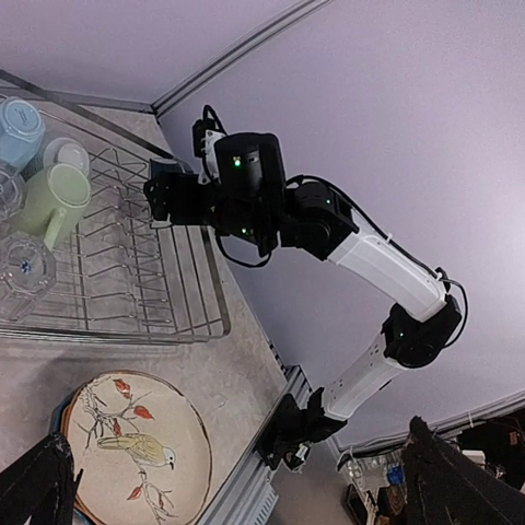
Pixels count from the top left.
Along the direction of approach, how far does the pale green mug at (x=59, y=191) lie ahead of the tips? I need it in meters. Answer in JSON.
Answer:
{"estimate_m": 0.298}
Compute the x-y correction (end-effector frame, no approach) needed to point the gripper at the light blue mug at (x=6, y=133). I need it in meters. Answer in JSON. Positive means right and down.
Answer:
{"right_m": -0.224, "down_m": -0.060}
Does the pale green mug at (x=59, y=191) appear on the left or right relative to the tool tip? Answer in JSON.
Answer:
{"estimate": "left"}
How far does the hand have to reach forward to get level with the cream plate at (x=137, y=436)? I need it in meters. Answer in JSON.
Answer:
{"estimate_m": 0.217}
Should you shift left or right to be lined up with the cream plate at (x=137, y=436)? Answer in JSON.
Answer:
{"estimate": "left"}
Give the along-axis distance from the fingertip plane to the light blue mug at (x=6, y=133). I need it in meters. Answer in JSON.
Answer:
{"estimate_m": 0.286}
